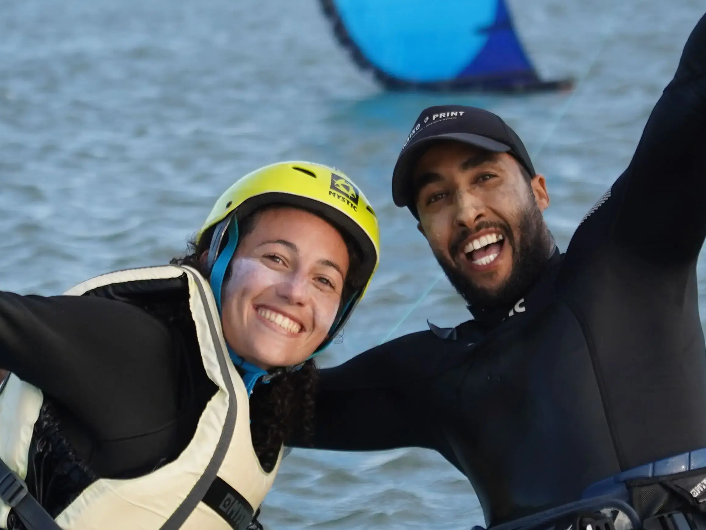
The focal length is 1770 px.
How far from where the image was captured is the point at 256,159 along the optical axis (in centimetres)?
1528

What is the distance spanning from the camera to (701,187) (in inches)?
122

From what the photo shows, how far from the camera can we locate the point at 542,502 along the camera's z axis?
318cm

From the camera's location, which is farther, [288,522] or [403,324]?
[403,324]

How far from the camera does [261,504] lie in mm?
4657

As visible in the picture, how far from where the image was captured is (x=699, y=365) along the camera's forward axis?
10.7 ft

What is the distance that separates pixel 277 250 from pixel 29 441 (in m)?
0.55

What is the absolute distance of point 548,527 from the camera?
3103 millimetres

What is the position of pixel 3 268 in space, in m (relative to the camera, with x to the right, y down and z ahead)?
(-2.02, 0.02, 10.20)

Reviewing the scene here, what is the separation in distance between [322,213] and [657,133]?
61 centimetres

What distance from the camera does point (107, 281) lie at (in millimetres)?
3087

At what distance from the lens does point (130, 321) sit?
2.98 metres

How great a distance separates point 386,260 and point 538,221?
23.1ft

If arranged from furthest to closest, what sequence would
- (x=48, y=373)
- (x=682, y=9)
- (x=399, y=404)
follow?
1. (x=682, y=9)
2. (x=399, y=404)
3. (x=48, y=373)

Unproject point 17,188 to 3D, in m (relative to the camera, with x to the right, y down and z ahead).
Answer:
(-2.56, -0.58, 13.48)

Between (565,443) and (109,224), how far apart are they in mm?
8715

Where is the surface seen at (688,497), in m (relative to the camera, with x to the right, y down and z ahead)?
(0.58, 0.40, 3.05)

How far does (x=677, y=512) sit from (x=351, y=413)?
68 centimetres

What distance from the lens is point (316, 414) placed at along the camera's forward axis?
3.41m

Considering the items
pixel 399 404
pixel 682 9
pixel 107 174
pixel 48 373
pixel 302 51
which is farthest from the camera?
pixel 682 9

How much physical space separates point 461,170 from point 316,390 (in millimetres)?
504

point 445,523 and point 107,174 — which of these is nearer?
point 445,523
